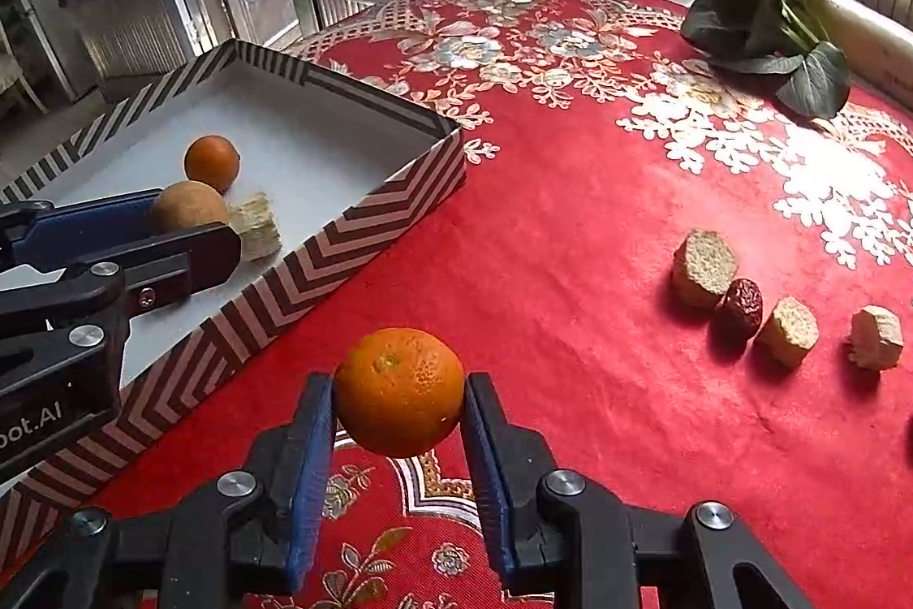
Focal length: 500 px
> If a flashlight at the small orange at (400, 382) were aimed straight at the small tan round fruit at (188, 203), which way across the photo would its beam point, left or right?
left
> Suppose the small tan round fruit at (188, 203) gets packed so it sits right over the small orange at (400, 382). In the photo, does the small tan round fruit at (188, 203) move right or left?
right
